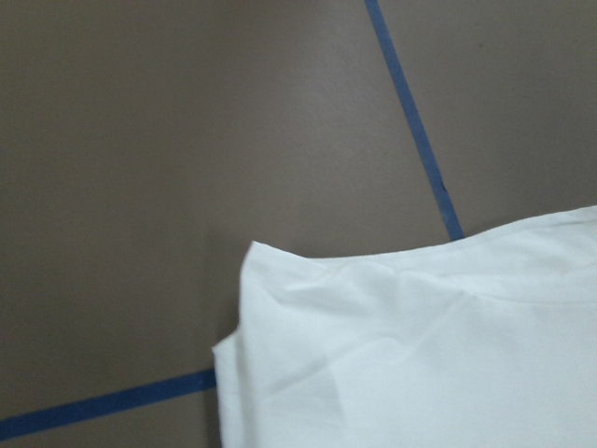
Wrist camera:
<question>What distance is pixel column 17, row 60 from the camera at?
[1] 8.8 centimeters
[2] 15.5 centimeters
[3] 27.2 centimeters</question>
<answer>[3] 27.2 centimeters</answer>
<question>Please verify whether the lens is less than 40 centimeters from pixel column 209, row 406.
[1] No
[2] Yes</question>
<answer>[2] Yes</answer>
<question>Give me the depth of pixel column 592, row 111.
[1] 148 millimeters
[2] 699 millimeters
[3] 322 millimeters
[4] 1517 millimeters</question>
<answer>[3] 322 millimeters</answer>
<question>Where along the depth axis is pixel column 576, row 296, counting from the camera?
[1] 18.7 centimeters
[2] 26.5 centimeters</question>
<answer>[2] 26.5 centimeters</answer>
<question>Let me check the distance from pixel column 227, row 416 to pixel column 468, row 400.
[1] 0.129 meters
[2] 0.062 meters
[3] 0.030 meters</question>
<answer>[1] 0.129 meters</answer>
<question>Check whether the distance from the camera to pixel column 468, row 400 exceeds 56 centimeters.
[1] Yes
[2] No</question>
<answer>[2] No</answer>
